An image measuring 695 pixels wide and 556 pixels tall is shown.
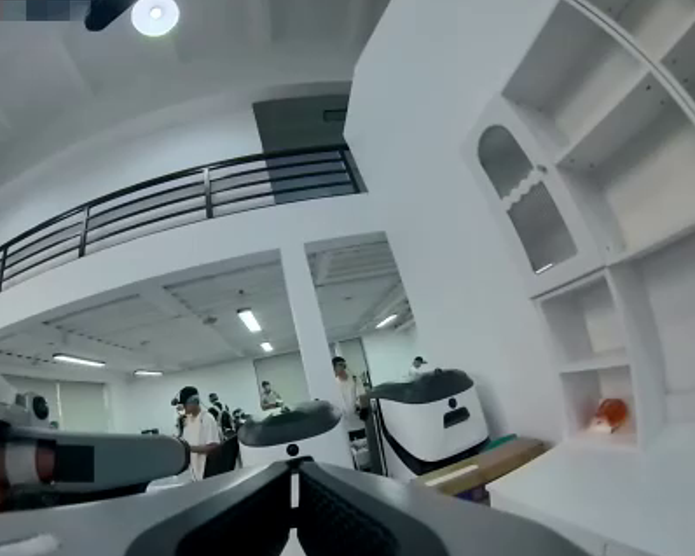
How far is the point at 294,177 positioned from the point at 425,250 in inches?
65.69

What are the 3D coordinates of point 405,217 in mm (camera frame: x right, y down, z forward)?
(449, -466, 2085)

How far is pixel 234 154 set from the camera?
9.430ft

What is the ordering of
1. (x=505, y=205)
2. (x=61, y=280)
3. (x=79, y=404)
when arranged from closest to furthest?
(x=505, y=205) < (x=61, y=280) < (x=79, y=404)

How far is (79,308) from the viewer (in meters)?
1.845

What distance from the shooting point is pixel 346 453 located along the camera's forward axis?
99.5 centimetres

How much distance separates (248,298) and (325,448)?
2.852 meters

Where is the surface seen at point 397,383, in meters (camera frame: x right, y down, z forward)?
(0.277, 0.547, 1.327)

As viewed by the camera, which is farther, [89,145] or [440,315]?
[89,145]

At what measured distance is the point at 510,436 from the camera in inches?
41.21

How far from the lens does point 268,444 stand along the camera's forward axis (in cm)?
90.0

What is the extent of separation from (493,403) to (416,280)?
3.426 feet

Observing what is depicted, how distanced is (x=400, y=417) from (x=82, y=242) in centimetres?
340.9

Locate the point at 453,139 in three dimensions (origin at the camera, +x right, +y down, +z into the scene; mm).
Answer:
(578, -763, 1406)

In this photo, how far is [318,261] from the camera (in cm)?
287.2

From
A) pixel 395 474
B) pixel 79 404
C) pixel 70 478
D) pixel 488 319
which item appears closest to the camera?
pixel 70 478

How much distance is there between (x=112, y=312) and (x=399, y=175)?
3.491 meters

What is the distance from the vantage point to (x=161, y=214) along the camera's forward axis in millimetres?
2356

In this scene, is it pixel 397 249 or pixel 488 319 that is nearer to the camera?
pixel 488 319

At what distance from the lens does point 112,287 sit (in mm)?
1821

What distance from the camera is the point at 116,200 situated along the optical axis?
2.311 meters

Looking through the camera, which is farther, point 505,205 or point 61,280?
point 61,280

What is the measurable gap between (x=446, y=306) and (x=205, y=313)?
3.229 metres
